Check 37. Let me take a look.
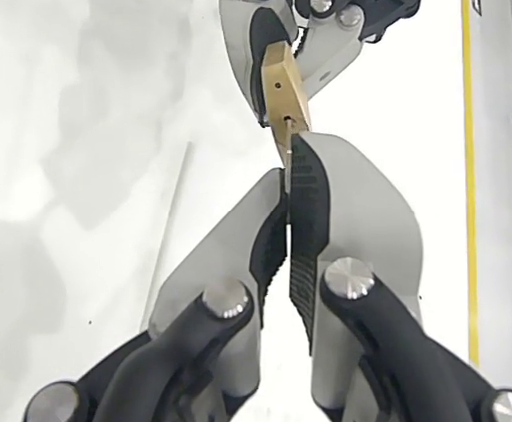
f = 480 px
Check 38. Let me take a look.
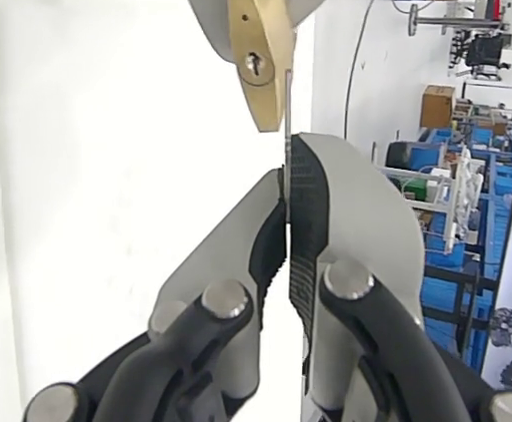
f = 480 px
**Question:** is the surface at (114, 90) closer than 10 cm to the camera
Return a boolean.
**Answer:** False

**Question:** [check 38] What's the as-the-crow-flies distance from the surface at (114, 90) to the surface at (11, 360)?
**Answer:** Roughly 15.4 cm.

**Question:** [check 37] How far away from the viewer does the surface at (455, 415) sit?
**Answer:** Roughly 7.2 cm from the viewpoint.

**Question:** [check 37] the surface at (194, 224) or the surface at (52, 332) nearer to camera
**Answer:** I'd say the surface at (52, 332).

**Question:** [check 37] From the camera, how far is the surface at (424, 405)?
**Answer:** Maybe 7.3 cm.

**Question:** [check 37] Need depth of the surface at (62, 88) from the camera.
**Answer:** I'd estimate 24.8 cm.

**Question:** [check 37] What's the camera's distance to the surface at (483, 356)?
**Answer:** It's 195.9 cm away.

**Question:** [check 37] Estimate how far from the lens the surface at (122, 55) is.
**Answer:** Depth: 27.2 cm.

